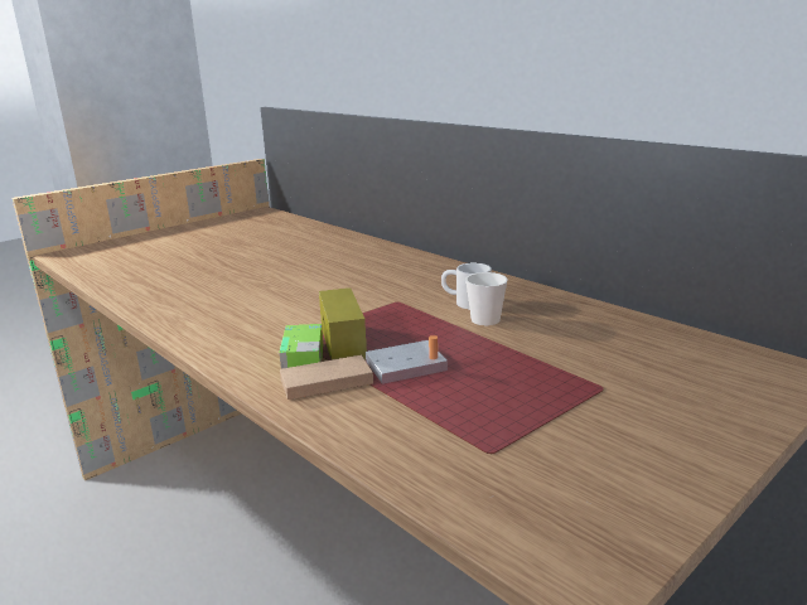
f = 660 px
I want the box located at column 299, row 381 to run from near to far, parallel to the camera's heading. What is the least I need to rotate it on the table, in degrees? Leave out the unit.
72
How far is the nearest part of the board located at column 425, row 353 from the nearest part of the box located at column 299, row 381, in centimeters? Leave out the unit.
1
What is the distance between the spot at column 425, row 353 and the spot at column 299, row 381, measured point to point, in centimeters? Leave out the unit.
22
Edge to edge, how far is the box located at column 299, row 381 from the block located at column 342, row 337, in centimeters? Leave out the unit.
2
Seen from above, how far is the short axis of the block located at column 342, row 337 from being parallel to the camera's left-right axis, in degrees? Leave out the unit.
12
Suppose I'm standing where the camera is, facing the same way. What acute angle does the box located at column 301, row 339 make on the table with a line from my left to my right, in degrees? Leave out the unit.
86
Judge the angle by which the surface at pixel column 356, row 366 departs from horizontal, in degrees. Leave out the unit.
0
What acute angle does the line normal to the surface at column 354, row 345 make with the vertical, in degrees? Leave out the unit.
90
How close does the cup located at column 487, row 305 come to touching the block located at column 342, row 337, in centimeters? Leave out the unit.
22
